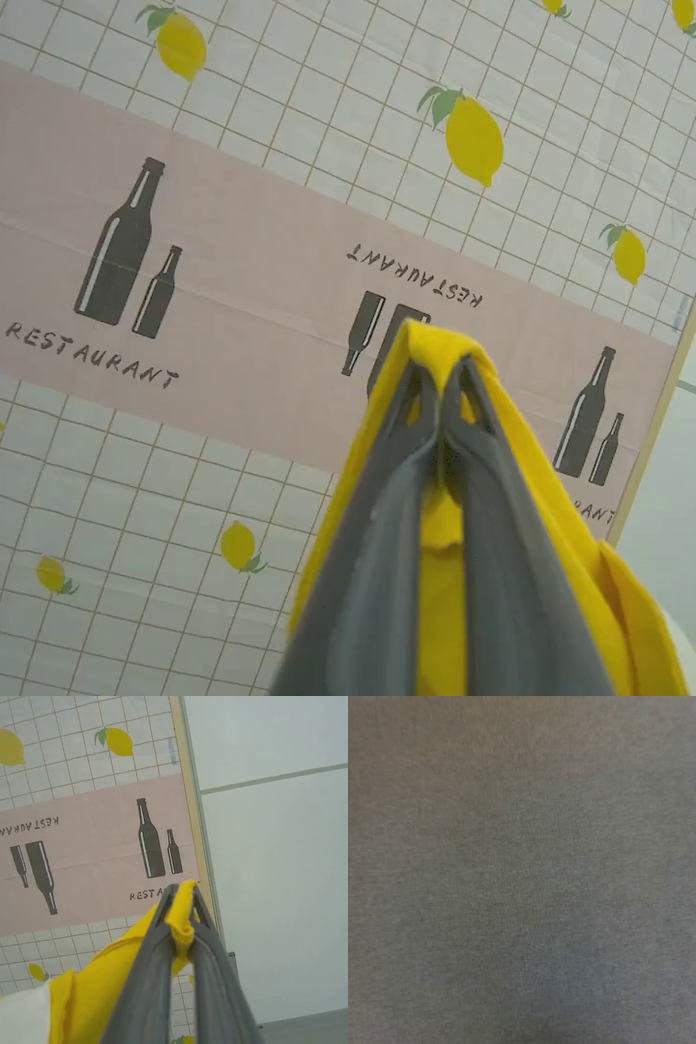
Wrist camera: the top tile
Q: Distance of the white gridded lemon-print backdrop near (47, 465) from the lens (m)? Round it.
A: 0.54 m.
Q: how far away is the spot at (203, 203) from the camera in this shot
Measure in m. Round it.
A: 0.52 m.
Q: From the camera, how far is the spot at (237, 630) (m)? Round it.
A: 0.58 m.
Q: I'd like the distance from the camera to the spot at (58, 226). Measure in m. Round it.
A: 0.51 m.
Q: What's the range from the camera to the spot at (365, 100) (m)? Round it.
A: 0.52 m.
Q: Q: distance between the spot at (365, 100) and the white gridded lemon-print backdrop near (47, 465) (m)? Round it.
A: 0.52 m.
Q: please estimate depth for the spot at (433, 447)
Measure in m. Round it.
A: 0.08 m.
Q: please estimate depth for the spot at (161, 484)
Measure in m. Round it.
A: 0.55 m.
